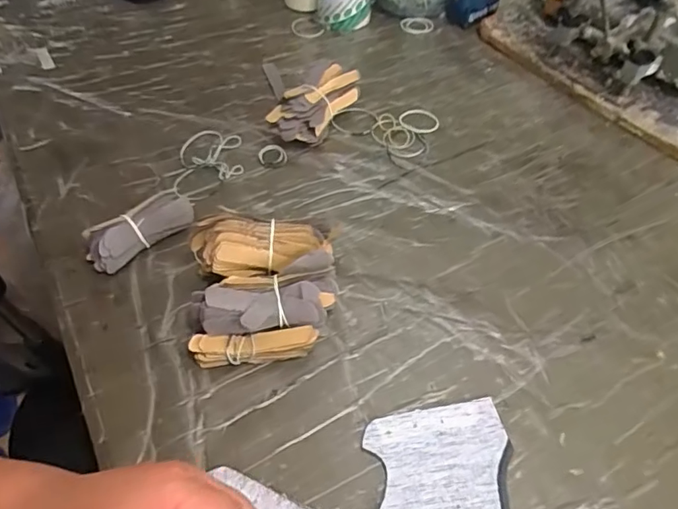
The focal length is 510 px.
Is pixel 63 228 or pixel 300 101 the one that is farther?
pixel 300 101

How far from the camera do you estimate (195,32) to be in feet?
2.437

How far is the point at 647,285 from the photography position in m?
0.479

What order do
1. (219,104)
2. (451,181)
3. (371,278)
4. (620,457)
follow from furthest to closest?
(219,104), (451,181), (371,278), (620,457)

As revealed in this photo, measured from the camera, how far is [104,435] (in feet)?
1.234

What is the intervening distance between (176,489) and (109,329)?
0.212m

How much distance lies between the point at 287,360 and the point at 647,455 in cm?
27.5

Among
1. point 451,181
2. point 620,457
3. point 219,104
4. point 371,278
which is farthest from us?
point 219,104

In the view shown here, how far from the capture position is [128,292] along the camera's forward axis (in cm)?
45.3

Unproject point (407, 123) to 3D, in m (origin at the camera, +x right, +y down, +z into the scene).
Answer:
(0.084, -0.160, 0.621)

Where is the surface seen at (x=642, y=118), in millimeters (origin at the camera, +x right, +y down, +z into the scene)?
(366, -165, 617)

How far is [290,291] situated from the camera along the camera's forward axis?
16.24 inches

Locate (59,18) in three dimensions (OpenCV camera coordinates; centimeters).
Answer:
(-41.4, -35.1, 73.9)

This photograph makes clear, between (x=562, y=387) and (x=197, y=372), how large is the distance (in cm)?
29.1

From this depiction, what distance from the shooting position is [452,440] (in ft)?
1.275

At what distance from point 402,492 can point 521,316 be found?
0.185m

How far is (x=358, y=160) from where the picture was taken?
576mm

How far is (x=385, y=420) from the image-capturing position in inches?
15.49

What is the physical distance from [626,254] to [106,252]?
1.589ft

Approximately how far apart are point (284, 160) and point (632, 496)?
433 millimetres

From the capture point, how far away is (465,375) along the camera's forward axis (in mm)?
423

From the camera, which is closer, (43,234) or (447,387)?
(447,387)

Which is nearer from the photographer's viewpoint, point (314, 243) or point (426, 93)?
point (314, 243)
